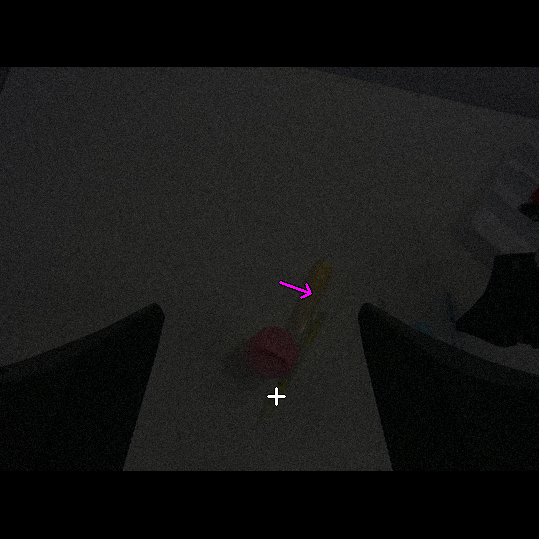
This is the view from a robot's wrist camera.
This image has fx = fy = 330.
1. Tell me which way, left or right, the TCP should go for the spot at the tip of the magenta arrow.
right
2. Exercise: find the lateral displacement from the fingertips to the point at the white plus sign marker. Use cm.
right: 1.1 cm
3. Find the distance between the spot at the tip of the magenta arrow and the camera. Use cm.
41.4 cm
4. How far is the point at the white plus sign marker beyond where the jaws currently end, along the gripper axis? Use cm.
6.0 cm
